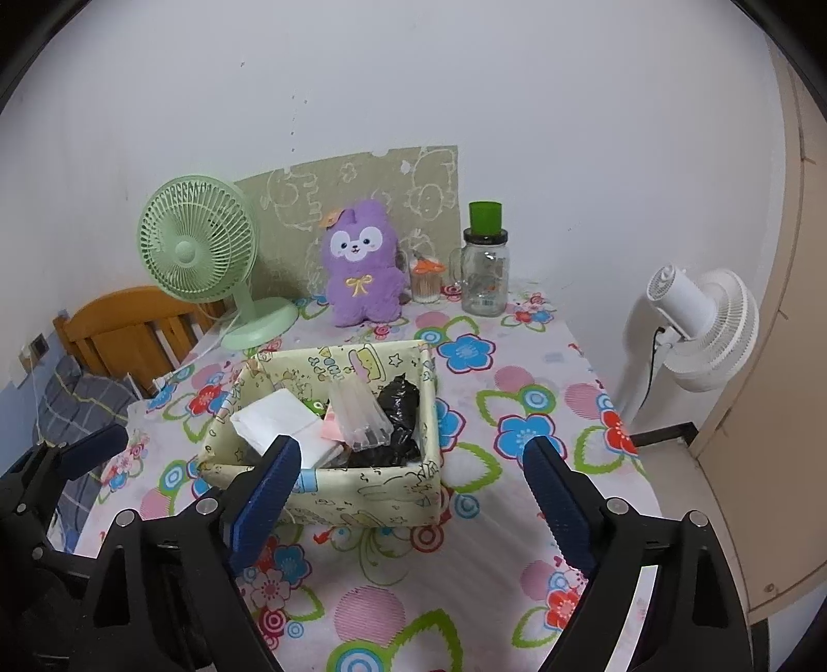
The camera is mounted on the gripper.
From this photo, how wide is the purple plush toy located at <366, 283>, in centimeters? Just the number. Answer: 12.1
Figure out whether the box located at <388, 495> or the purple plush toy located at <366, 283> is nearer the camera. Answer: box
